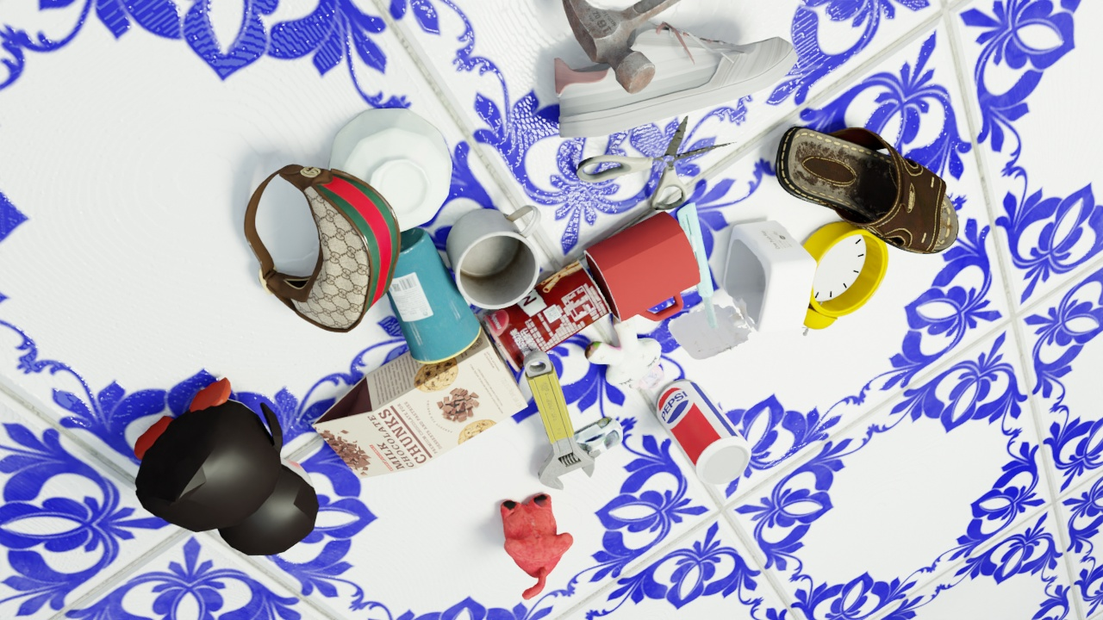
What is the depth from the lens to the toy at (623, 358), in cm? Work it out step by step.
Edges: (612, 326), (662, 376)
Actual span across the line of sight ≈ 8.3 cm
Span in the image = √((662 − 612)² + (376 − 326)²) = 71 px
Focal length ≈ 790 px
Depth = focal length × actual span ÷ span in the image = 790 × 8.3 ÷ 71 = 92.4 cm
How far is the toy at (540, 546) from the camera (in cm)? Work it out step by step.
Edges: (505, 500), (540, 592)
Actual span across the line of sight ≈ 12.5 cm
Span in the image = √((540 − 505)² + (592 − 500)²) = 98 px
Depth = focal length × actual span ÷ span in the image = 790 × 12.5 ÷ 98 = 100.8 cm
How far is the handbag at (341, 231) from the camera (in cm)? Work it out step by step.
Edges: (321, 167), (321, 329)
Actual span across the line of sight ≈ 14.8 cm
Span in the image = 329 − 167 = 162 px
Depth = focal length × actual span ÷ span in the image = 790 × 14.8 ÷ 162 = 72.2 cm
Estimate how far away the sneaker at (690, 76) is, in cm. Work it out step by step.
Edges: (559, 109), (793, 46)
Actual span across the line of sight ≈ 22.4 cm
Span in the image = √((793 − 559)² + (109 − 46)²) = 242 px
Depth = focal length × actual span ÷ span in the image = 790 × 22.4 ÷ 242 = 73.1 cm
